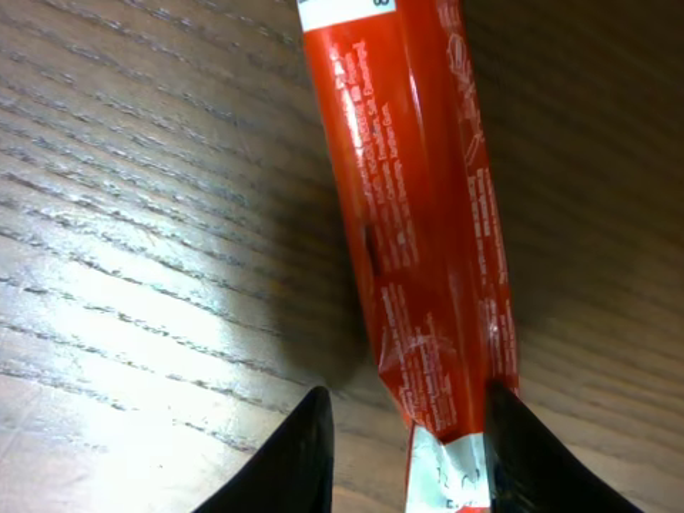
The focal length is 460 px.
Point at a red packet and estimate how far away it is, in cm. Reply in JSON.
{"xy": [386, 44], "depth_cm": 7.3}
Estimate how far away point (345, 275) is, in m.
0.097
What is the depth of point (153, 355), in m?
0.095
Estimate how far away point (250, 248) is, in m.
0.092
